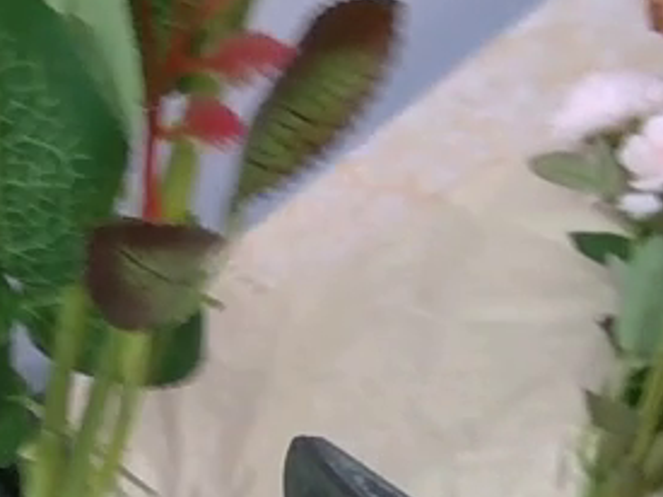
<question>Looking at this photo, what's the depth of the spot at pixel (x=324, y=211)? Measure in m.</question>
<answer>0.728m</answer>
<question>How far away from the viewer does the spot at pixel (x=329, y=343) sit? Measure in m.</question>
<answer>0.640m</answer>
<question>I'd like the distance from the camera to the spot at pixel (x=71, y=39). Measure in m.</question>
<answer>0.114m</answer>
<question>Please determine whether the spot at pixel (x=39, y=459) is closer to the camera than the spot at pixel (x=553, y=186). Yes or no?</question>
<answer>yes</answer>
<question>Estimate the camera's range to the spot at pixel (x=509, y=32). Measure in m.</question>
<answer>0.763m</answer>
